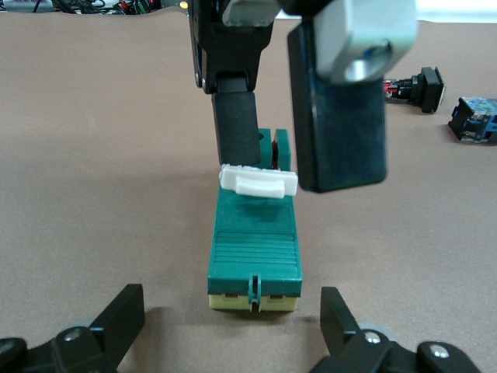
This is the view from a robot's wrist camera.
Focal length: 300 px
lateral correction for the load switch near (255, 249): right
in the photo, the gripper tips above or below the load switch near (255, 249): below
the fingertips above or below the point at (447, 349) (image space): above
